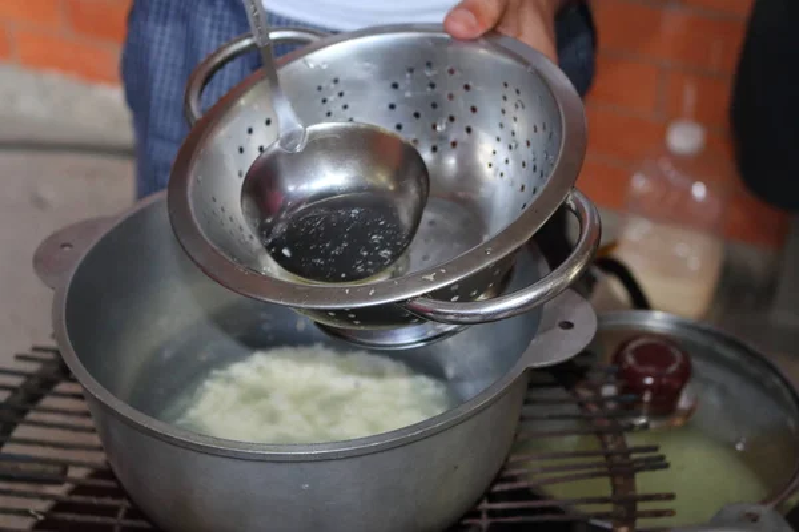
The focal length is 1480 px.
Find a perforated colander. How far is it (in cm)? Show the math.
Position in the image: (465, 153)
Edge pixels: (173, 173), (581, 161)
Size in pixels = √((581 − 173)² + (173 − 161)²) = 408 px
True size ≈ 25.8 cm
Distance from the camera = focal length × true size / size in pixels = 1480 × 25.8 / 408 = 93.6 cm
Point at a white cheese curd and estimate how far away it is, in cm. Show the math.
Position in the image: (310, 397)
Edge pixels: (172, 410), (446, 391)
Size in pixels = √((446 − 172)² + (410 − 391)²) = 275 px
True size ≈ 17.6 cm
Distance from the camera = focal length × true size / size in pixels = 1480 × 17.6 / 275 = 94.7 cm
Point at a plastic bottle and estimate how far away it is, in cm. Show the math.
Position in the image: (677, 224)
Edge pixels: (674, 311), (679, 120)
Size in pixels = √((679 − 674)² + (311 − 120)²) = 191 px
True size ≈ 21.1 cm
Distance from the camera = focal length × true size / size in pixels = 1480 × 21.1 / 191 = 163.5 cm
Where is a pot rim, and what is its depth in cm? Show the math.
Position in the image: (256, 447)
Edge pixels: (64, 359), (492, 403)
Size in pixels = √((492 − 64)² + (403 − 359)²) = 430 px
True size ≈ 22.7 cm
Distance from the camera = focal length × true size / size in pixels = 1480 × 22.7 / 430 = 78.1 cm
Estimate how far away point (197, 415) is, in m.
0.94
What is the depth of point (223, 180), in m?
0.93
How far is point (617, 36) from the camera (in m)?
1.55
